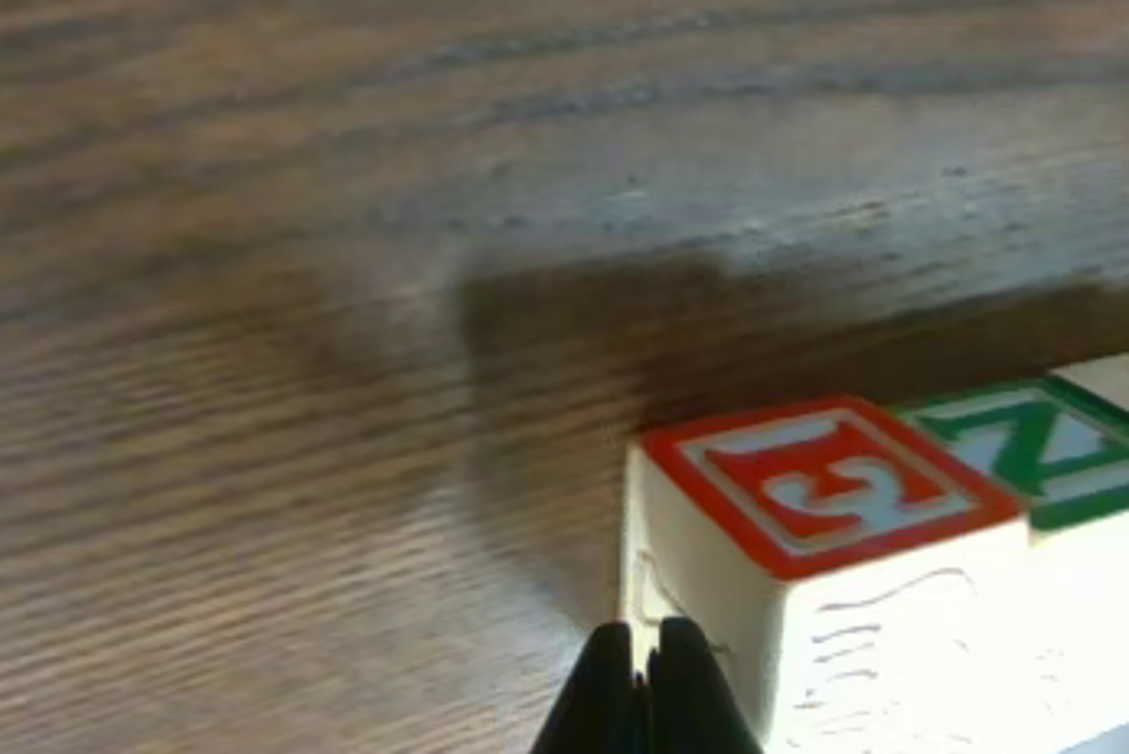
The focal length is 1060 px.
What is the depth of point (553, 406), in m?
0.108
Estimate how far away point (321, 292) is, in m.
0.094
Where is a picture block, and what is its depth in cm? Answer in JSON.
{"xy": [823, 540], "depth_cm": 9.5}
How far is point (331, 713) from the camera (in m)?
0.109
